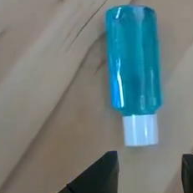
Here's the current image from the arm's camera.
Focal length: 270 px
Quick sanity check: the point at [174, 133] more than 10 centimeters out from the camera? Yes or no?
Yes.
